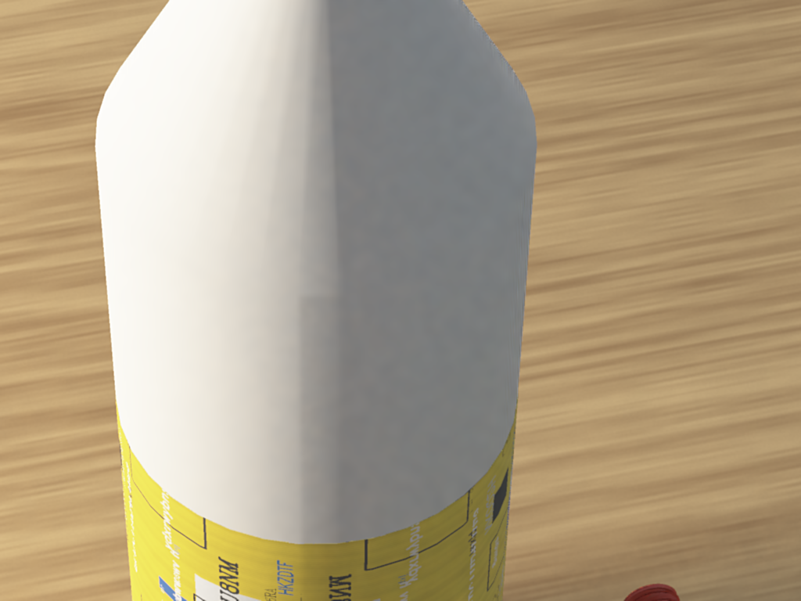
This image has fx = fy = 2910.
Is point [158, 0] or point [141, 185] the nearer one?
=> point [141, 185]
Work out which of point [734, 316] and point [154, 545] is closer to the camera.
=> point [154, 545]
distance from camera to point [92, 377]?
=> 0.841 m
